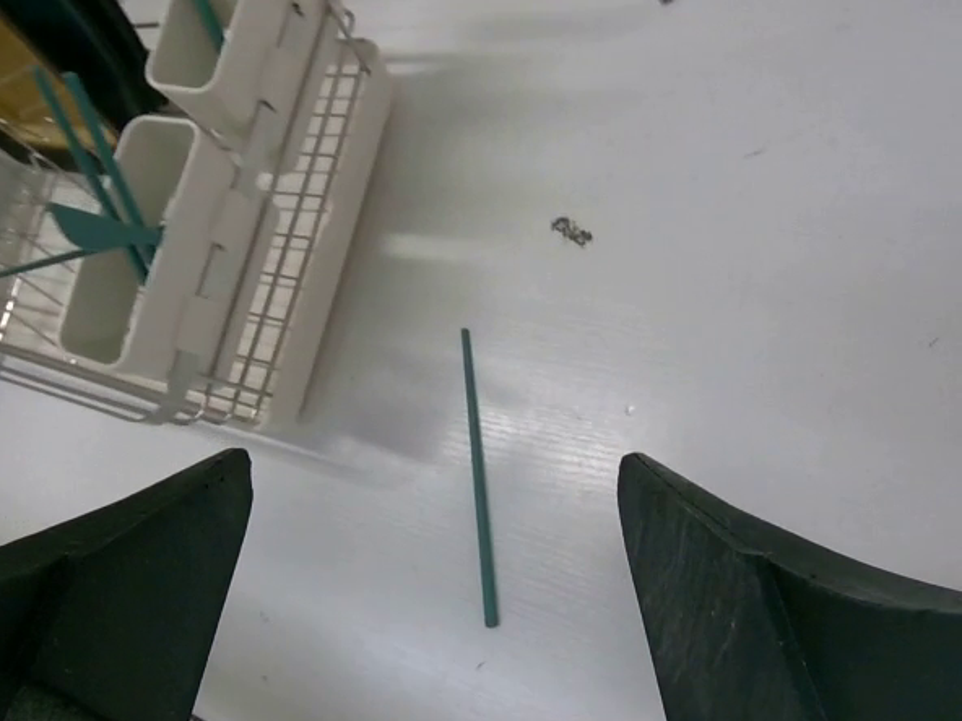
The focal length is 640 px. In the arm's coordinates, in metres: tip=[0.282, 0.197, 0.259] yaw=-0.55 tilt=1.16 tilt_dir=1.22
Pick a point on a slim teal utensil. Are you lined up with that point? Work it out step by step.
Slim teal utensil: at (491, 604)
Spot straight below the gripper: (628, 513)
Offset right in the picture ≈ -0.084 m
Offset up in the picture ≈ -0.053 m
Picture right, in the arm's axes = (cos(yaw), sin(yaw)) = (cos(-0.55), sin(-0.55)) = (0.853, -0.523)
Picture up, in the arm's axes = (-sin(yaw), cos(yaw)) = (0.523, 0.853)
Move = offset right × picture right + offset up × picture up = -0.084 × (0.853, -0.523) + (-0.053) × (0.523, 0.853) = (-0.099, -0.001) m
Goal = tip + move = (0.282, 0.197) + (-0.099, -0.001) = (0.183, 0.196) m
Distance to move = √((-0.099)² + (-0.001)²) = 0.099 m
Lined up (within 0.02 m)? 0.099 ≥ 0.02, so no
